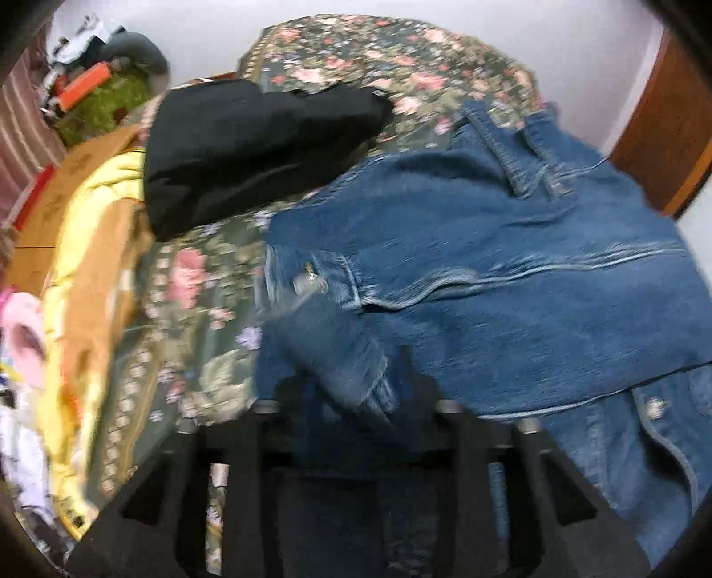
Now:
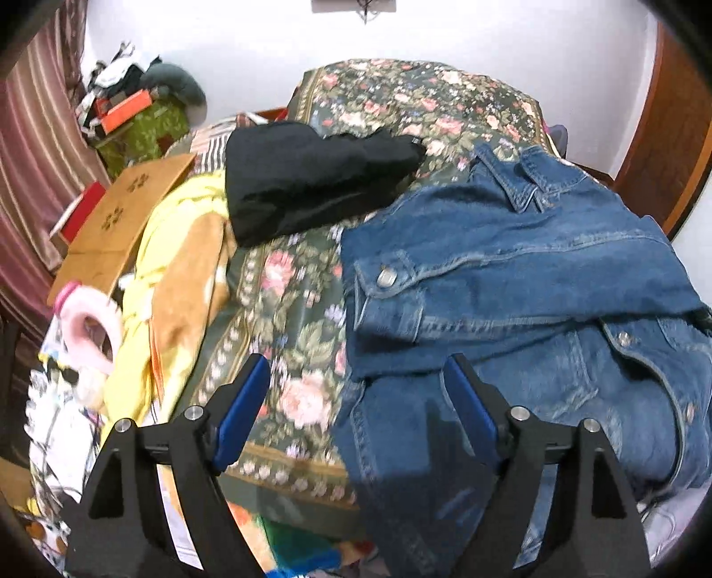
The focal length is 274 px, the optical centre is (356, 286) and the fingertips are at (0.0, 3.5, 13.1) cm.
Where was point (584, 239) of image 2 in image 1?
[617, 252]
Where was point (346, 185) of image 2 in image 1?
[276, 152]
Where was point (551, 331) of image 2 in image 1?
[571, 409]
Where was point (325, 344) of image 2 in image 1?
[237, 385]
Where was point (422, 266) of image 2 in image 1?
[374, 287]
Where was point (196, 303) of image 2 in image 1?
[99, 318]
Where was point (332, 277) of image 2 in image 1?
[251, 284]
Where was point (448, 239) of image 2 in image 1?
[416, 237]
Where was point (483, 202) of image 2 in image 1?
[471, 181]
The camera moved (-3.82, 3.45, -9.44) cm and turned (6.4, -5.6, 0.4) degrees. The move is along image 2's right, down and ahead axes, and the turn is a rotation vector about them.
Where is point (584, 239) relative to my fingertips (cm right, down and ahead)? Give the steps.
Match in image 1: (617, 252)
Lens distortion: too large to triangulate
Depth ≈ 21.2 cm
Right of the camera ≈ 24.2 cm
Down from the camera ≈ -5.0 cm
From the fingertips = (right, down, depth) − fingertips = (24.2, -5.0, 21.2) − (0.0, 3.5, 13.1) = (24.2, -8.5, 8.1) cm
If I closed now, would that point be between the fingertips? no
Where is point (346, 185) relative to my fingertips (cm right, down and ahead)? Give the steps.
Match in image 1: (276, 152)
Lens distortion: too large to triangulate
Depth ≈ 33.0 cm
Right of the camera ≈ -1.3 cm
Down from the camera ≈ -12.8 cm
From the fingertips = (right, down, depth) − fingertips = (-1.3, -12.8, 33.0) − (0.0, 3.5, 13.1) = (-1.3, -16.3, 19.9) cm
If I closed now, would that point be between the fingertips? no
